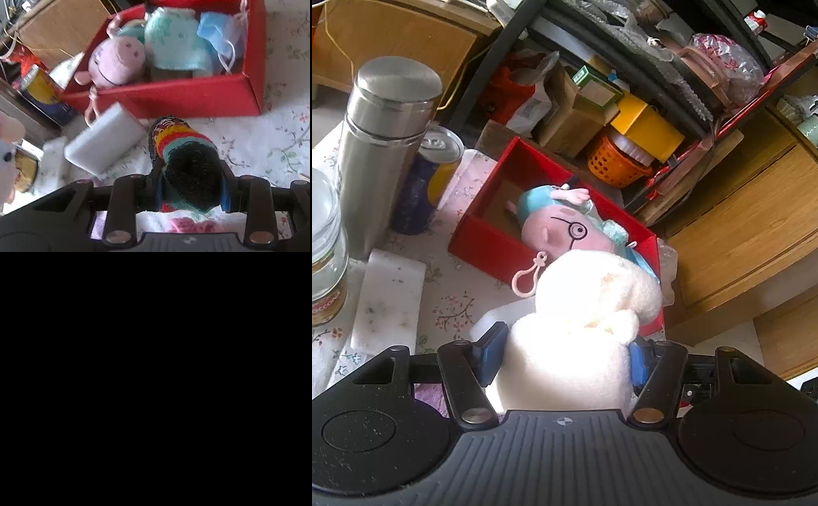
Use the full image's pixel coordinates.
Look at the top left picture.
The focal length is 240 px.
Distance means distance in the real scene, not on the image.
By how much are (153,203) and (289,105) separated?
0.201 metres

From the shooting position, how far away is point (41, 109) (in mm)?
386

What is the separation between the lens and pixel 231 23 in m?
0.234

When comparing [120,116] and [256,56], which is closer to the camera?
[256,56]

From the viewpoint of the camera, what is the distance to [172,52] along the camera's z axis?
27.0 centimetres

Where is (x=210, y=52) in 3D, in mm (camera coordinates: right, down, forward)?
(61, -81, 259)

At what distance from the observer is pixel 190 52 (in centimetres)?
26.5

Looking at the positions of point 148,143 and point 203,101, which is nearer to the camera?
point 203,101

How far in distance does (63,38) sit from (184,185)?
0.843 meters

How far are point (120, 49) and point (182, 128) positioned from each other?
152 mm

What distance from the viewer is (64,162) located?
365mm

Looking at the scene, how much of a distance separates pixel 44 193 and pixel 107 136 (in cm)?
15.9

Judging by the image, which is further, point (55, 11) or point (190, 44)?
point (55, 11)

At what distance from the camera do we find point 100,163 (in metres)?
0.313

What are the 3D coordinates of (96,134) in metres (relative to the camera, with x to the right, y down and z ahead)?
(-0.069, 0.011, 0.285)

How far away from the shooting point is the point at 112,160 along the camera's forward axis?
319 mm

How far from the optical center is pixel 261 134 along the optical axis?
23.1 cm
